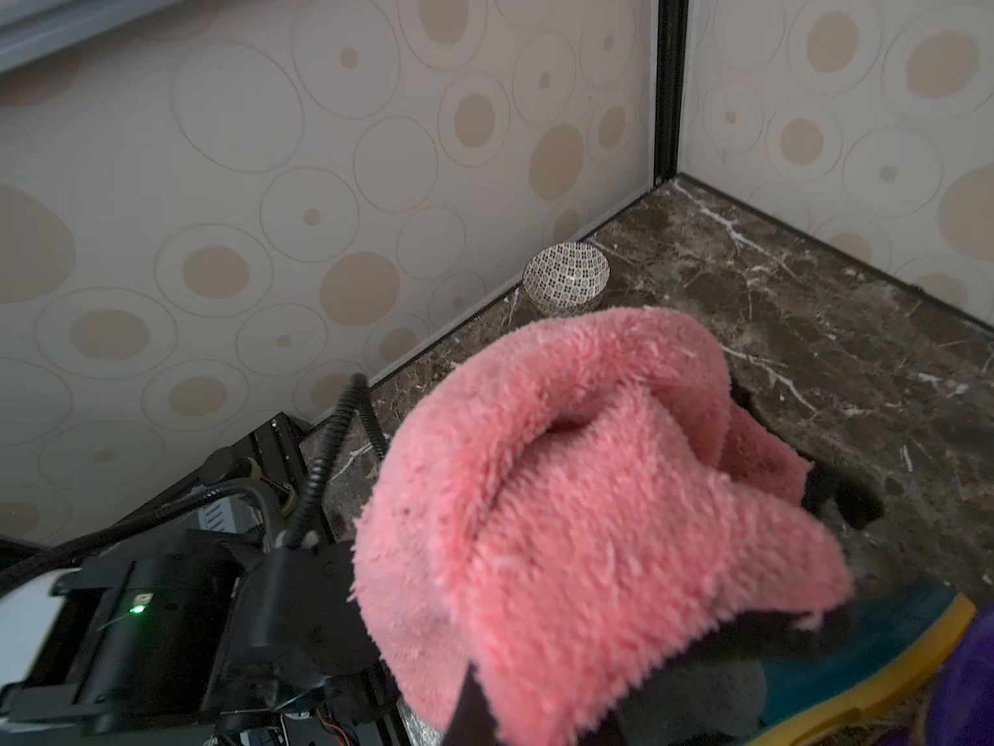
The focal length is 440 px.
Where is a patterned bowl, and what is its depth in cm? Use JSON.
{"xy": [564, 277], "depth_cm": 62.6}
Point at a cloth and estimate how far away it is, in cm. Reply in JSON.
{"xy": [585, 507], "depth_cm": 6.8}
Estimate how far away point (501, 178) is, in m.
0.614
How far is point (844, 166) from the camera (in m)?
0.557
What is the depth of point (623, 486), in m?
0.068
